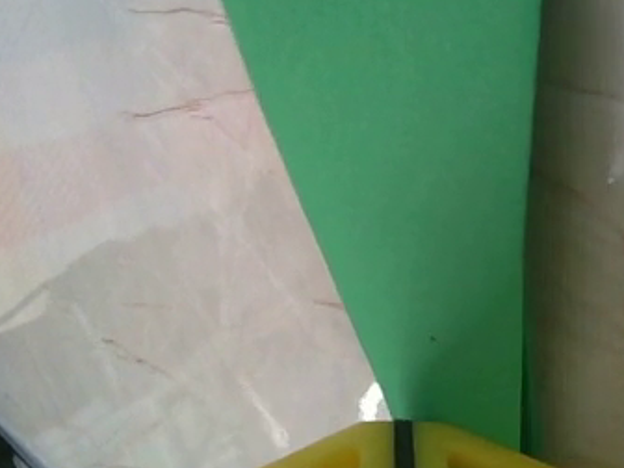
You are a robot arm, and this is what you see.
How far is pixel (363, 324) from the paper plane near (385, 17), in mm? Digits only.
39
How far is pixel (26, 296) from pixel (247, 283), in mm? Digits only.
129
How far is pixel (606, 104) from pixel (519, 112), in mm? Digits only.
8
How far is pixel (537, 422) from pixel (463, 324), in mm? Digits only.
18
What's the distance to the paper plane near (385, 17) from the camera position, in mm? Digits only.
72
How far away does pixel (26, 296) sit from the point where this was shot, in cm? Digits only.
23.1
